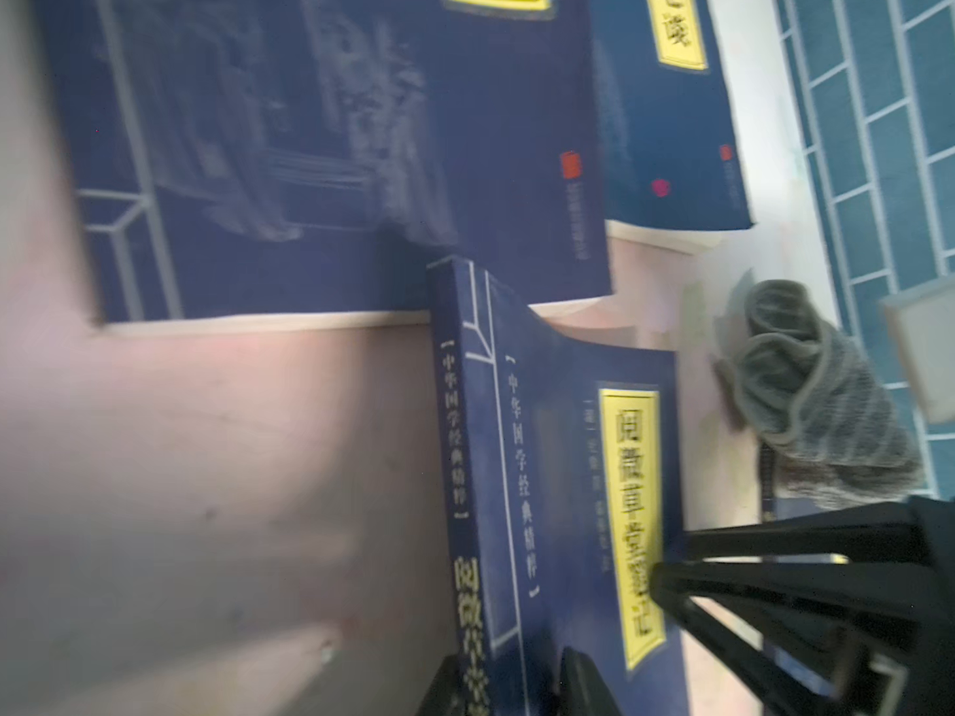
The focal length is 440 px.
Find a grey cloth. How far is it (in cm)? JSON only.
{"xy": [812, 397], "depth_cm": 24.3}
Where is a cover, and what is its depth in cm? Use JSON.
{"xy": [310, 139], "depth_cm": 9.4}
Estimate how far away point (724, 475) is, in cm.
23.7
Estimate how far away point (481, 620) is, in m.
0.07
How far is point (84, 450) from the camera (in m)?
0.07
